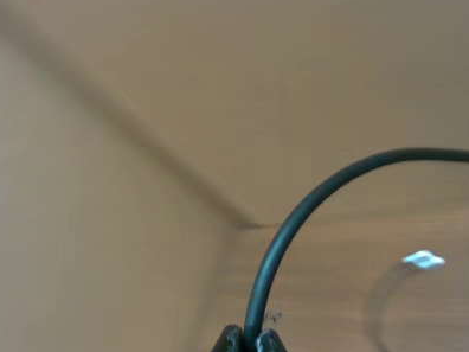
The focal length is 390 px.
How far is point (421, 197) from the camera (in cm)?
55.5
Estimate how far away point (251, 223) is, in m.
0.835
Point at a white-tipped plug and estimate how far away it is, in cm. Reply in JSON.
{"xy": [424, 260], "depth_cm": 53.2}
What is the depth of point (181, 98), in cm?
56.4
